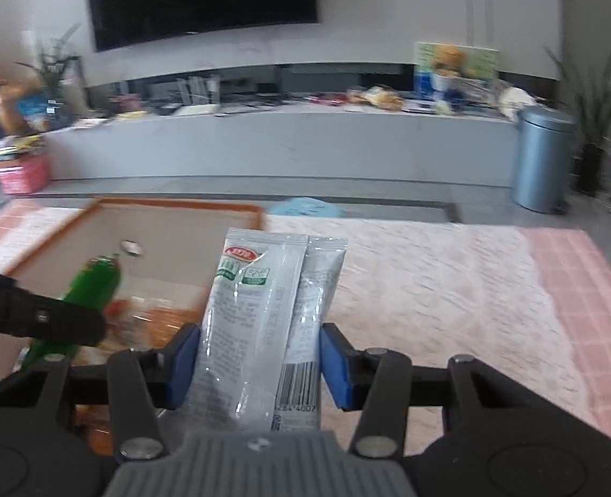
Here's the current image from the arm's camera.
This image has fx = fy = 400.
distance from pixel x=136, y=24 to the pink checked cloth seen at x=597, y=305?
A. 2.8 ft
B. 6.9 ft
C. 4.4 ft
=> B
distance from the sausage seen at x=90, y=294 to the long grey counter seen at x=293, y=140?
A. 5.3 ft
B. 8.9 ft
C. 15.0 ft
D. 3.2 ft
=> A
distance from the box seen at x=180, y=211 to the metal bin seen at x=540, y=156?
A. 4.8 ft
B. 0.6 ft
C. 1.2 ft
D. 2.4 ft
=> A
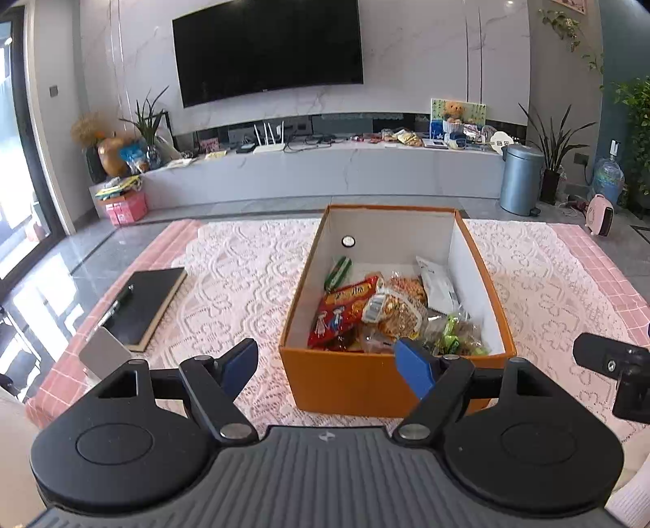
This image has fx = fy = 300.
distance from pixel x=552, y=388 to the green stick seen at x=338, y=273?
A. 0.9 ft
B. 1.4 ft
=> B
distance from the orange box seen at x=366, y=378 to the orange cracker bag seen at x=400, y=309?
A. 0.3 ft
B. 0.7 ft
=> A
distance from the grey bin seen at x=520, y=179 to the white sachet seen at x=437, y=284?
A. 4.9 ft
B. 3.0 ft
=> A
